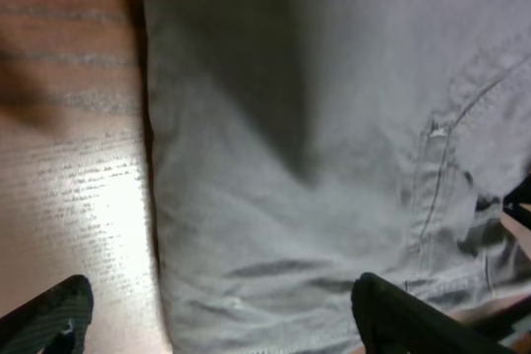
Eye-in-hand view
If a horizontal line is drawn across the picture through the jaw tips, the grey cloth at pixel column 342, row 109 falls above it.
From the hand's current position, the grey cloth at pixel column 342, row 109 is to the right.
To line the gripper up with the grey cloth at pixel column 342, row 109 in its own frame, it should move 62 mm to the right and 31 mm up.
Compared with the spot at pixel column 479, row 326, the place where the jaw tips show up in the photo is higher.
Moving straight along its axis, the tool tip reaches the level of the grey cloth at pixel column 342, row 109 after 93 mm.
